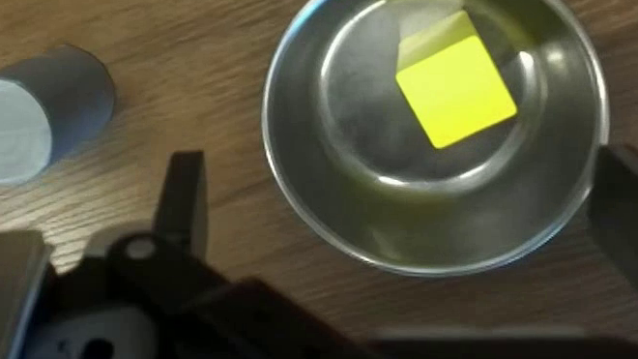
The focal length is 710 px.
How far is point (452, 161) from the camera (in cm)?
30.9
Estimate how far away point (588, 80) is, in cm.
24.8
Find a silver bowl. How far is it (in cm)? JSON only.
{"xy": [365, 113], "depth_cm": 31.2}
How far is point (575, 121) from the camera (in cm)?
26.6
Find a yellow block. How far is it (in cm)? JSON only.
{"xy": [457, 84], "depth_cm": 24.1}
